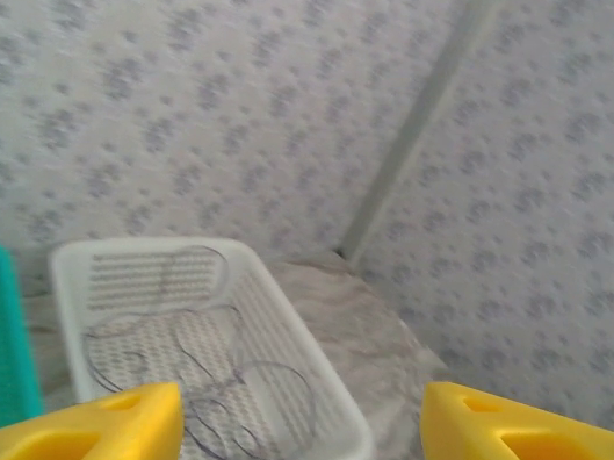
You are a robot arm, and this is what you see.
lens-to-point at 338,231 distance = 96.5 centimeters
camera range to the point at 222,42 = 53.5 centimeters
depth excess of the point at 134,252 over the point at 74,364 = 16.6 centimeters
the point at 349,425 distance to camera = 47.8 centimeters
